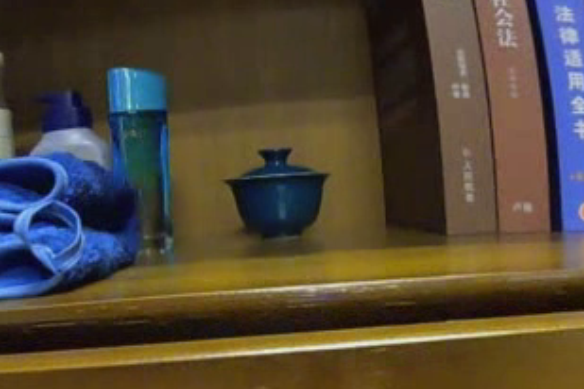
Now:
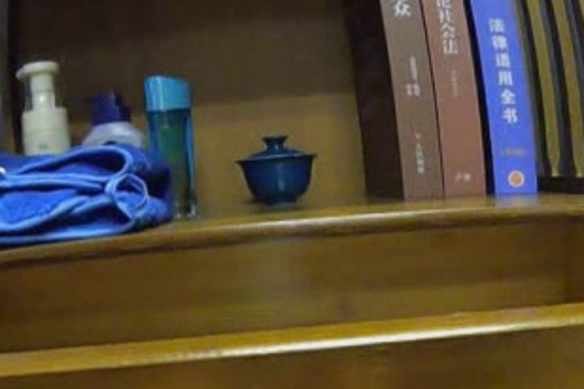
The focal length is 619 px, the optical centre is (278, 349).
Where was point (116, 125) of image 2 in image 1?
[72, 132]
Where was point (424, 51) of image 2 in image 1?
[474, 43]
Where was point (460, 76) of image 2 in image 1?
[520, 76]
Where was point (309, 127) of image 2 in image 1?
[318, 139]
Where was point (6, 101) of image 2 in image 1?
out of view
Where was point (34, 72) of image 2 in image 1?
out of view
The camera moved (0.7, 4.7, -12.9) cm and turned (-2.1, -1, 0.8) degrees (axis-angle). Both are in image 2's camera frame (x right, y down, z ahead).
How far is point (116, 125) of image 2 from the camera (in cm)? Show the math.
Match in image 1: (72, 132)
Lens distortion: too large to triangulate
Estimated depth ≈ 52.3 cm
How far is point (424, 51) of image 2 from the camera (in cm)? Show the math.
Match in image 1: (474, 43)
Lens distortion: too large to triangulate
Estimated depth ≈ 45.6 cm
